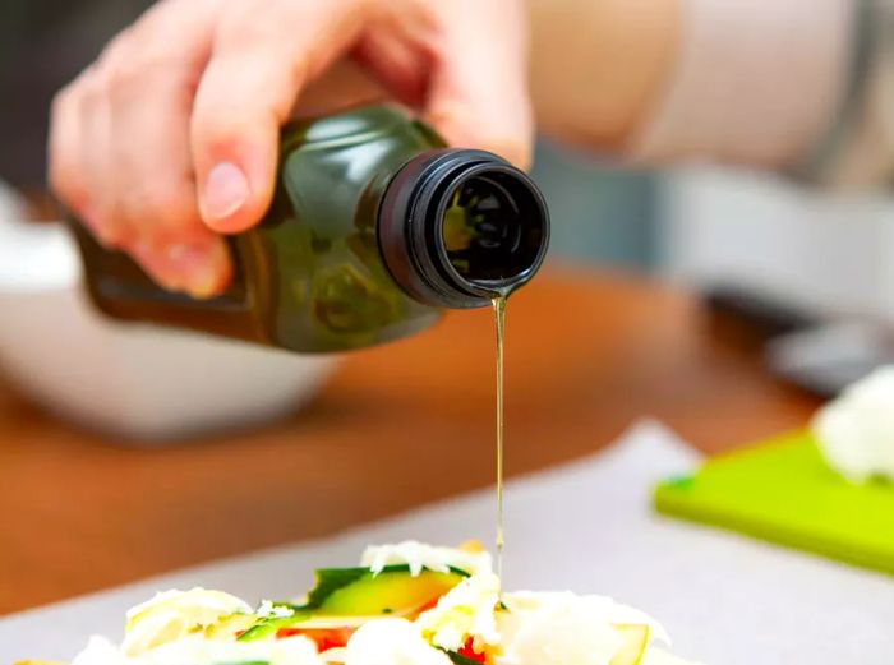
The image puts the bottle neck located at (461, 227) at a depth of four hundred sixty-six millimetres.
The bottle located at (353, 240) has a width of fifty-five millimetres.
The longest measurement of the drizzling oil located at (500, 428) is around sixty-four millimetres.
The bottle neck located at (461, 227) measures thirty-four millimetres across.
